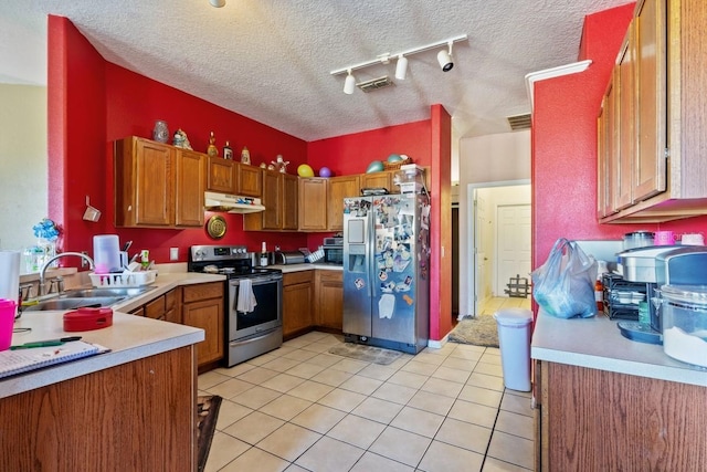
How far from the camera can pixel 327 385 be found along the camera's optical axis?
107 inches

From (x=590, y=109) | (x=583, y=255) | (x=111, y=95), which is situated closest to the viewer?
(x=583, y=255)

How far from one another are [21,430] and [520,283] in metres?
6.90

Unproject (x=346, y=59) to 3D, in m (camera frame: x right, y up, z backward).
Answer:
(-0.06, 1.46, -2.68)

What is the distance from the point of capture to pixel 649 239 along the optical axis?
168cm

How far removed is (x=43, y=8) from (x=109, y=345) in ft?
7.84

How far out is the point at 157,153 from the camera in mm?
2820

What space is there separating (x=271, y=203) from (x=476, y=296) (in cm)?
335

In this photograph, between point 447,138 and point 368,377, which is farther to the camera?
point 447,138

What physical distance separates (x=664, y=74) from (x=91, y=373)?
6.13 ft

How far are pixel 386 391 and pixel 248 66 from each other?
296 cm

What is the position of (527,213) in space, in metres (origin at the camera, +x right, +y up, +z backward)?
(3.35, 0.43, -6.23)

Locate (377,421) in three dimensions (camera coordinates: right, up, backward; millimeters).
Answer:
(160, -1251, -2182)

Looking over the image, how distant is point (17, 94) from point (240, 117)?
1.90 metres

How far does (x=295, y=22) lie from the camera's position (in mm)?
2211

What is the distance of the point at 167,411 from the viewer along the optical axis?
113 cm

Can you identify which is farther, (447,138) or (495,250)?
(495,250)

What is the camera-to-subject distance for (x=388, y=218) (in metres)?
3.53

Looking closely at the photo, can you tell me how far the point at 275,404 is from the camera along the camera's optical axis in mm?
2406

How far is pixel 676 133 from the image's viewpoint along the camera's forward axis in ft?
2.88

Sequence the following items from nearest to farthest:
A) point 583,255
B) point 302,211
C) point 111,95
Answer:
point 583,255
point 111,95
point 302,211

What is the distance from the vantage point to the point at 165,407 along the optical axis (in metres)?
1.12

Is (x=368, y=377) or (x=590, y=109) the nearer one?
(x=590, y=109)
